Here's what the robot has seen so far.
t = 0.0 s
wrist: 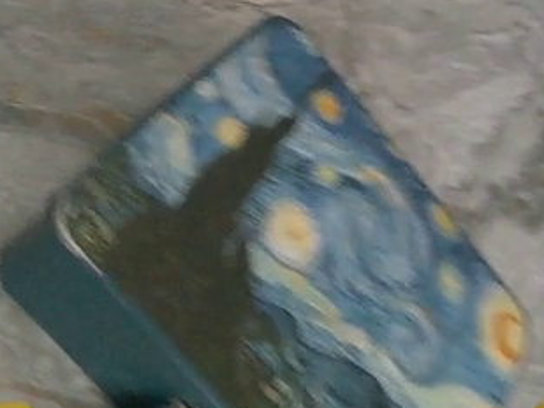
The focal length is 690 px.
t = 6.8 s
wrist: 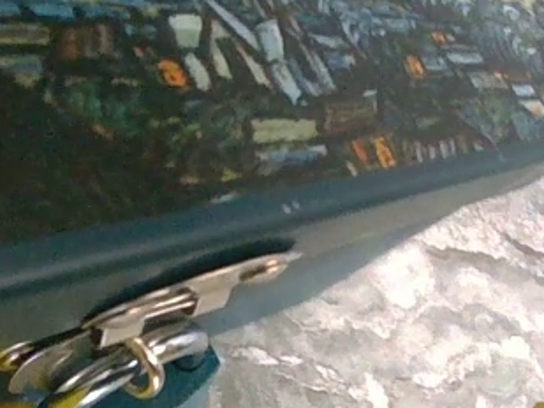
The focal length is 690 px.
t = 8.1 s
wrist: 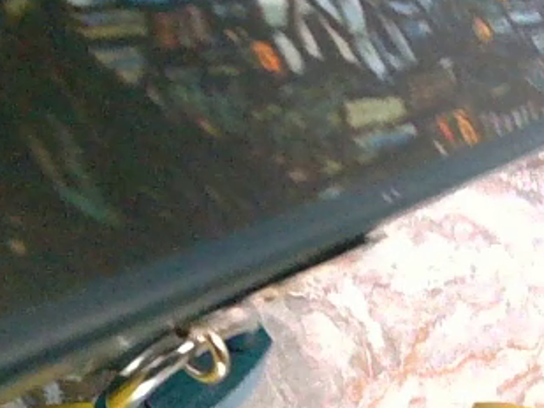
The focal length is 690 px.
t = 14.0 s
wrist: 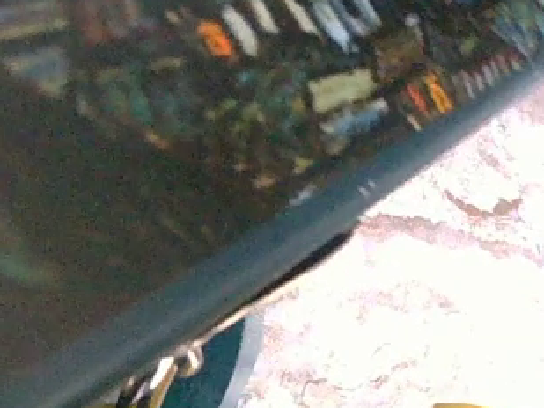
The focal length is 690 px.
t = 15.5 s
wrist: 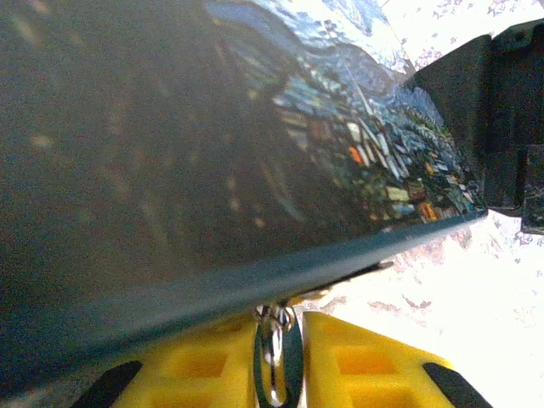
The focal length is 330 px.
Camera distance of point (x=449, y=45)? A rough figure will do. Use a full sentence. The estimated depth of point (x=449, y=45) from the camera is 58 cm.
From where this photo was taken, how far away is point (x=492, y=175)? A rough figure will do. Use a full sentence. Seen from the camera, point (x=492, y=175) lies at a depth of 12 cm.
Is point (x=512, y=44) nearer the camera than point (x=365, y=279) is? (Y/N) Y.
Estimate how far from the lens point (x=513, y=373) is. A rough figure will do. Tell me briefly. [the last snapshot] The photo places point (x=513, y=373) at a depth of 28 cm.
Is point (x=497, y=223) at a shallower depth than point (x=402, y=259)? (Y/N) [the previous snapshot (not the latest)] N.
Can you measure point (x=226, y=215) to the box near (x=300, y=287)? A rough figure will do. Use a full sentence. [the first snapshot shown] The actual distance between point (x=226, y=215) and the box near (x=300, y=287) is close to 4 cm.
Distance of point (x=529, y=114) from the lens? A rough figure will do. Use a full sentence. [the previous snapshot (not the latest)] The estimated depth of point (x=529, y=114) from the camera is 25 cm.
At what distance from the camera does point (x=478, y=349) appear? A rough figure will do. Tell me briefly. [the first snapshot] The distance from the camera to point (x=478, y=349) is 27 cm.
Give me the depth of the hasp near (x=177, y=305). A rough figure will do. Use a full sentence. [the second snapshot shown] The hasp near (x=177, y=305) has a depth from the camera of 8 cm.
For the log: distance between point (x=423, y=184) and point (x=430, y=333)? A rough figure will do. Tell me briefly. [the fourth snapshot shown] Going straight from point (x=423, y=184) to point (x=430, y=333) covers 4 cm.
